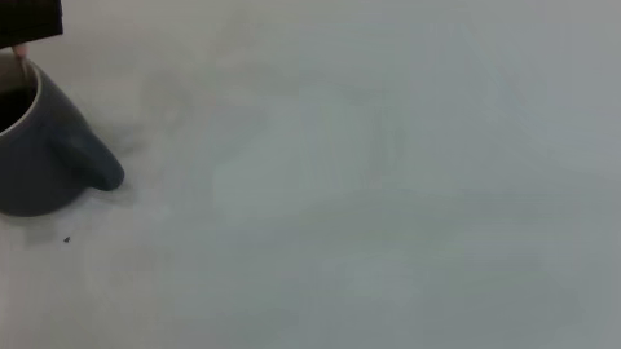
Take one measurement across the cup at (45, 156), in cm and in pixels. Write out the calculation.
True span ≈ 10.0 cm
Edges: (45, 75), (45, 212)
Span in the image = 212 - 75 = 137 px
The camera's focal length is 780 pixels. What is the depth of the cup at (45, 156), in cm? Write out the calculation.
Depth = focal length · true span / span in the image = 780 · 10.0 / 137 = 56.9 cm
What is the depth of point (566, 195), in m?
0.553
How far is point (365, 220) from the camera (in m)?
0.554
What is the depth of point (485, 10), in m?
0.644
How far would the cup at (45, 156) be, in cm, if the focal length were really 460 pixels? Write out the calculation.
Depth = focal length · true span / span in the image = 460 · 10.0 / 137 = 33.6 cm
